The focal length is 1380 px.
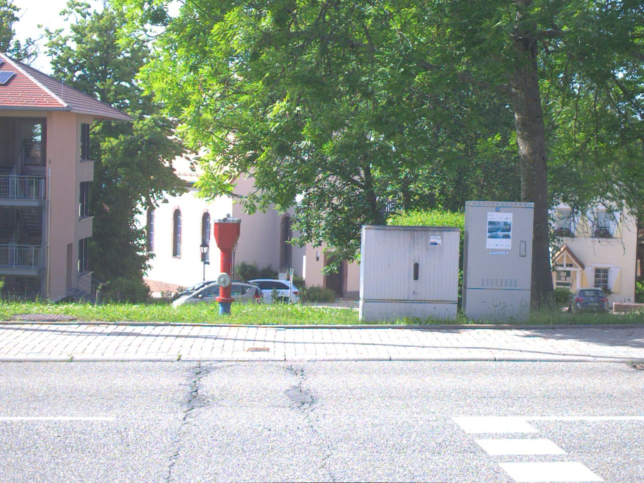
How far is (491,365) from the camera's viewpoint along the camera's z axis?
1316cm

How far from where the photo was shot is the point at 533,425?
9747 mm

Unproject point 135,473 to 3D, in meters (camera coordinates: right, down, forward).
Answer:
(-1.07, 1.33, 7.97)

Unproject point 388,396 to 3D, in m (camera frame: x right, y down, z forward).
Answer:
(0.53, 1.23, 11.03)

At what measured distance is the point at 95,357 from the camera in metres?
13.3

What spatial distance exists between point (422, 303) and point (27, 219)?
55302mm

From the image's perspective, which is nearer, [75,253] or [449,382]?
[449,382]

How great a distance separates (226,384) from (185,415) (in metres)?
1.64

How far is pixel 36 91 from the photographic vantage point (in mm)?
63819

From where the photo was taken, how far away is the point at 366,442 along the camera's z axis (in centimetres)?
903

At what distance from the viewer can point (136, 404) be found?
10626 millimetres

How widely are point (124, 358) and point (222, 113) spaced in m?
4.10

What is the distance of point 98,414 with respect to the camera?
33.0ft

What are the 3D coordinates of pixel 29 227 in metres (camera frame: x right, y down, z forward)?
(-13.79, -0.67, 65.22)

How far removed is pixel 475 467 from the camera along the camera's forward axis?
8.27 meters

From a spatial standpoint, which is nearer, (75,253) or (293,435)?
(293,435)

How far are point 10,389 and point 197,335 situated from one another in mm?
3663

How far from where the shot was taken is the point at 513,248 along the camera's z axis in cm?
1593

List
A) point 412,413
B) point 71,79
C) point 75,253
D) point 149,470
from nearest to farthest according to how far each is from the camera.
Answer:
point 149,470, point 412,413, point 75,253, point 71,79

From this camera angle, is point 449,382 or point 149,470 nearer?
point 149,470

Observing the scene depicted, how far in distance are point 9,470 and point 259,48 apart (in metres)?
8.00

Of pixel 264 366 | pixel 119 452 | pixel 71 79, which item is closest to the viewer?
pixel 119 452

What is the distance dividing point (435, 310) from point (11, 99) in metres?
49.7
